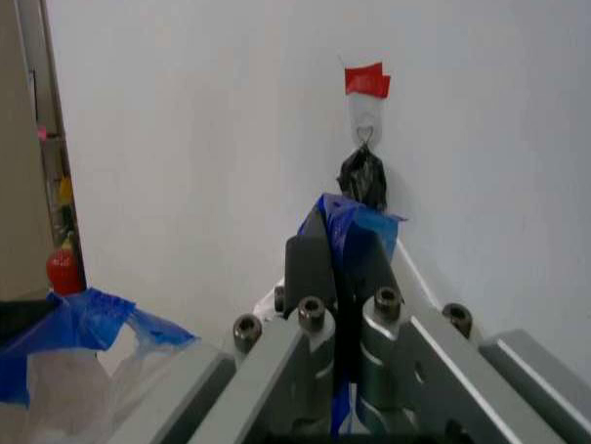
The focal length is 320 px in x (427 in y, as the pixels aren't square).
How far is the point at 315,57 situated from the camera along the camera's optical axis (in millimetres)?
444

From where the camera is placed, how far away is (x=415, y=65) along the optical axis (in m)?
0.384

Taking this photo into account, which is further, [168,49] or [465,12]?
[168,49]

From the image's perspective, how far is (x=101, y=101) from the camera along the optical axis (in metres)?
0.697

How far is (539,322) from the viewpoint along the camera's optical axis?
1.181 feet

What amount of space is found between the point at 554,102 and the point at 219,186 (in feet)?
1.546

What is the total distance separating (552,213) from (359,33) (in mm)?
270

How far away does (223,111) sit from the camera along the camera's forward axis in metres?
0.537

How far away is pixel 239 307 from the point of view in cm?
58.5

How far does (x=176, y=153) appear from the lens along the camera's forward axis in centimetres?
60.7

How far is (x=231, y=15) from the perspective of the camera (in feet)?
1.640

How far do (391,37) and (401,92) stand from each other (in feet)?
0.171

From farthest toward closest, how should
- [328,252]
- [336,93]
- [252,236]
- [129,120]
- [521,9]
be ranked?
[129,120]
[252,236]
[336,93]
[521,9]
[328,252]

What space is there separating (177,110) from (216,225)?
178 millimetres

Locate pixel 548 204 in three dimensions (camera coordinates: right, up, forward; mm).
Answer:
(272, 14, 341)

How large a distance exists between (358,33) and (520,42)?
17.9 cm

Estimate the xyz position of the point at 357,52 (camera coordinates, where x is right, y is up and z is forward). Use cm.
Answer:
(8.0, 16.6, 41.5)

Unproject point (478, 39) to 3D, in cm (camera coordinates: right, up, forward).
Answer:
(20.2, 15.1, 34.9)

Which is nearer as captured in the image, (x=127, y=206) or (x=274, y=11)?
(x=274, y=11)

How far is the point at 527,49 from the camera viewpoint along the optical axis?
33.0cm

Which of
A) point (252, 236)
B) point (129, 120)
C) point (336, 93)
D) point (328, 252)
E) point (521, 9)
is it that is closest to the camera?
point (328, 252)

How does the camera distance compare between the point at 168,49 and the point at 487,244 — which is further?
the point at 168,49

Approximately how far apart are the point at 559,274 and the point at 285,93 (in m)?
0.379
